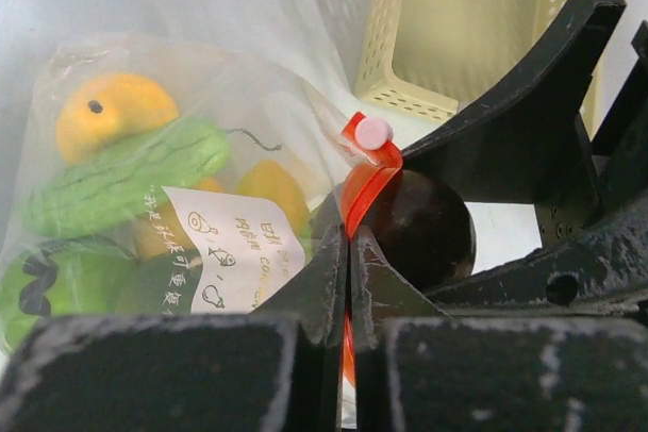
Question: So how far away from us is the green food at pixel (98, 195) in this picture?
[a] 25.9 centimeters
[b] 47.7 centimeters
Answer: [a]

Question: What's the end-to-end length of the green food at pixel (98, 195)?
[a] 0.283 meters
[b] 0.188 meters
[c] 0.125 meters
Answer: [c]

